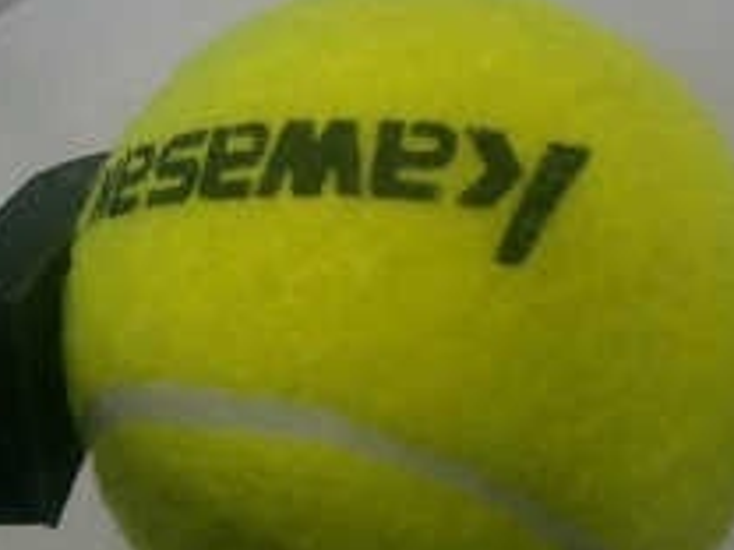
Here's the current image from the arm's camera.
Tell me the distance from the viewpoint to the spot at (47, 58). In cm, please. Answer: 23.0 centimetres
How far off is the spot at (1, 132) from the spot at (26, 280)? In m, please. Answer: 0.174 metres
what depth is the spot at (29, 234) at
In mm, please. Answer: 81 millimetres
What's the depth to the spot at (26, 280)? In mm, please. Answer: 73 millimetres
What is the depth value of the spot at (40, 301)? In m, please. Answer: 0.075 metres
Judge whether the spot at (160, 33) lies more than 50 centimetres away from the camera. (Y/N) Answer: N
